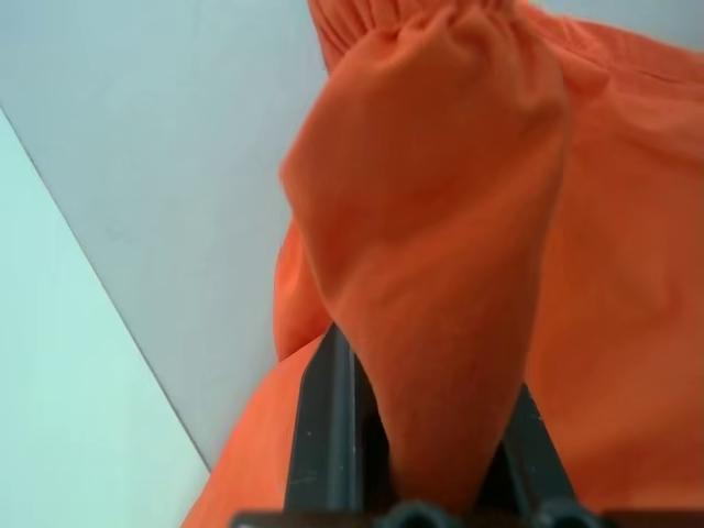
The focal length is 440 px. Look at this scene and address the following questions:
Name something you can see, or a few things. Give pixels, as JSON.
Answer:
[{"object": "shorts", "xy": [440, 220]}]

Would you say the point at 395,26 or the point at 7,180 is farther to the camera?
the point at 7,180

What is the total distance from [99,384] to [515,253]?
376 millimetres

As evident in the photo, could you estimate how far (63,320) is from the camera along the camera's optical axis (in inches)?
14.30

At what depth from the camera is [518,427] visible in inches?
2.62

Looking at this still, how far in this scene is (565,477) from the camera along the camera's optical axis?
0.061 metres

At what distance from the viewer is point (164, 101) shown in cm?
35.0

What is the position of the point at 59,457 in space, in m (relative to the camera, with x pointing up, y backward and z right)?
(-0.156, -0.337, -0.233)

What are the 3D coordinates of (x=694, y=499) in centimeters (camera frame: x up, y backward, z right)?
(-7.6, -13.5, 10.9)

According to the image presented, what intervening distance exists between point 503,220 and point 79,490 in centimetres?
39.8

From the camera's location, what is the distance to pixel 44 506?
33.4 centimetres

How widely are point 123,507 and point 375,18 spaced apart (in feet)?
1.262

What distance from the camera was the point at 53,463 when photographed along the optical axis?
33.7cm

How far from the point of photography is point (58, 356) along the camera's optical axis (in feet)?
1.164

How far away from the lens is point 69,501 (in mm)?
330

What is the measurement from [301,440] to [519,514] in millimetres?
32

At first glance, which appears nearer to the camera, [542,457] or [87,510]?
[542,457]

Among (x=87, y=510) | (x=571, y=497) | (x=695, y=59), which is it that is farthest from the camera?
(x=87, y=510)
